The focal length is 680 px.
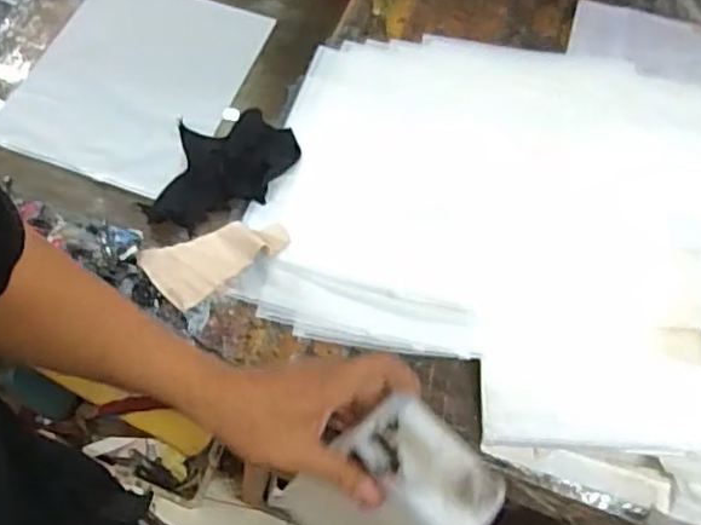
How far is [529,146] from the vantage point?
0.956 metres

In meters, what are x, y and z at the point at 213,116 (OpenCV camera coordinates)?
(-0.180, -0.189, 0.858)

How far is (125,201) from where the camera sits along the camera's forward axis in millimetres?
778

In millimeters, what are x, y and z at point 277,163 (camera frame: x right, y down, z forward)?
(-92, -120, 816)

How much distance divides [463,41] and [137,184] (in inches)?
20.68

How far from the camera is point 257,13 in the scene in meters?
0.990

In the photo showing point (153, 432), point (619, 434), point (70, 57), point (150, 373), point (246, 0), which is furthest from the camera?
point (153, 432)

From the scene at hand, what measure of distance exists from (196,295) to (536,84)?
22.30 inches

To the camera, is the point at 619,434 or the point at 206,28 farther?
the point at 206,28

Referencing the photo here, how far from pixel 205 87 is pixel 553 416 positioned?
0.588 m

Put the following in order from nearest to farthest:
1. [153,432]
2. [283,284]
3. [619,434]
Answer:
[619,434] → [283,284] → [153,432]

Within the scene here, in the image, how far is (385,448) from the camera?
444mm

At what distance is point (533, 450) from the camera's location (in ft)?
2.295

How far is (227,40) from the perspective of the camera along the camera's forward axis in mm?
957

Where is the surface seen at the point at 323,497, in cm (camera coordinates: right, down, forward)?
(-2.4, 18.1, 52.5)

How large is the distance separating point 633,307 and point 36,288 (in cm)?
63.9

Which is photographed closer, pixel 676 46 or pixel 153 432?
pixel 676 46

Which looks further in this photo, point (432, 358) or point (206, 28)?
point (206, 28)

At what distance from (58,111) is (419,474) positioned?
2.224 feet

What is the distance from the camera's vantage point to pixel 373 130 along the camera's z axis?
93.4cm

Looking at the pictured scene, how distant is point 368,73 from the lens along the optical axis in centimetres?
96.5

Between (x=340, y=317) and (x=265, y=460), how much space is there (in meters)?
0.299

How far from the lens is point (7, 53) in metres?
0.887
